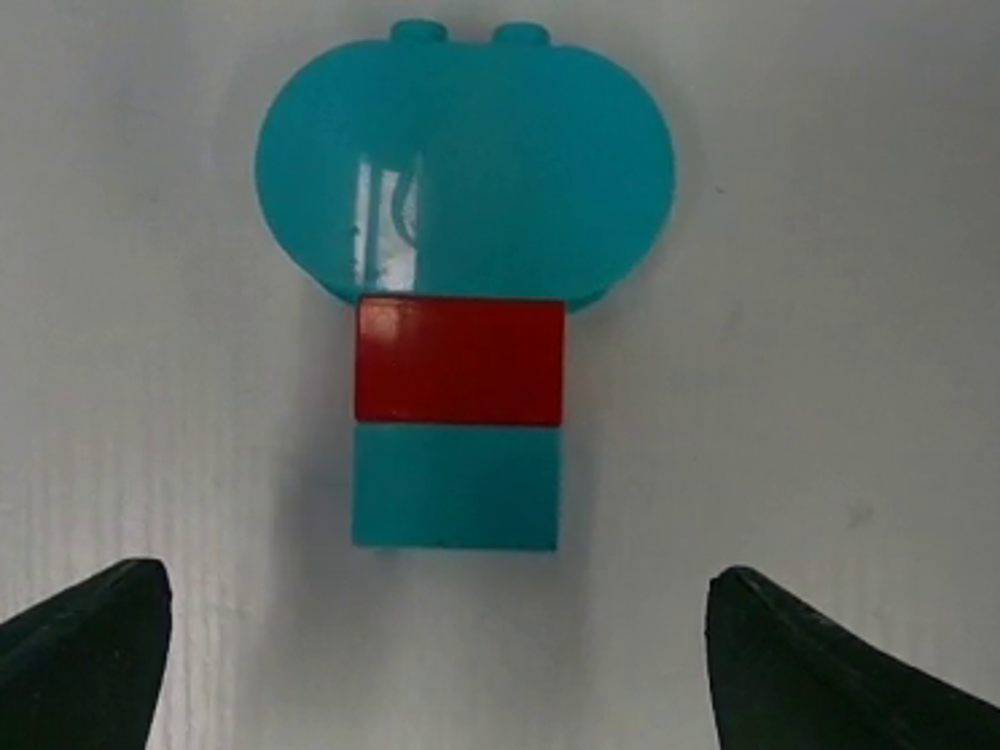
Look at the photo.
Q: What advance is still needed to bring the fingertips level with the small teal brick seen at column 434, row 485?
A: 1.7 centimeters forward.
